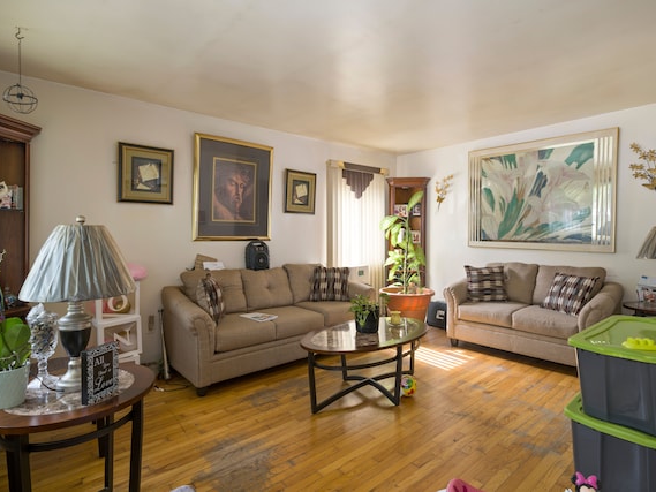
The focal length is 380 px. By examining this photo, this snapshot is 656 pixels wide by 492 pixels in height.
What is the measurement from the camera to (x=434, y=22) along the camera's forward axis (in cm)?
220

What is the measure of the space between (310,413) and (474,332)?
226cm

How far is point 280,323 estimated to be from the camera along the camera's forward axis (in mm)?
3517

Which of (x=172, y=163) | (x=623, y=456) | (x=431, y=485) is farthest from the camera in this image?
(x=172, y=163)

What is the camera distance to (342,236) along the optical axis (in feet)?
17.4

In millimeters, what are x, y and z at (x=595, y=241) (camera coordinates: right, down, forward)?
(2872, -49, 4133)

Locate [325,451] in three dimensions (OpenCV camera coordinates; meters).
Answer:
(-0.01, 1.23, 2.29)

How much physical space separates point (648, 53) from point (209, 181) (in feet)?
12.4

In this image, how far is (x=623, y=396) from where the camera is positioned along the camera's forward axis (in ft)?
4.56

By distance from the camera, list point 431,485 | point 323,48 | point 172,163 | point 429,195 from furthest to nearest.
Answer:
point 429,195, point 172,163, point 323,48, point 431,485

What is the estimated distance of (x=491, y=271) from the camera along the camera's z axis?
4.54m

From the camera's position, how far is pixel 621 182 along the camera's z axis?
3.95 meters

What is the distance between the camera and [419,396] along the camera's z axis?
304cm

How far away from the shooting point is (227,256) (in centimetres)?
423

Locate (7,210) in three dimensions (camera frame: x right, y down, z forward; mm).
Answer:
(-2407, -268, 2841)

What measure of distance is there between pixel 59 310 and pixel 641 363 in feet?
12.5

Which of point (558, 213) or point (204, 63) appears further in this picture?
point (558, 213)

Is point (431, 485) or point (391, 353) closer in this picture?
point (431, 485)

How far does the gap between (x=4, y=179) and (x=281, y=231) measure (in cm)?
266

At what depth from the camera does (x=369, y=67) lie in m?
2.78

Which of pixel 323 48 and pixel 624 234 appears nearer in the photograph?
pixel 323 48

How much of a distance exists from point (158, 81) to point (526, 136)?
407cm

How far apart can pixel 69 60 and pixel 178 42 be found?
0.93 m
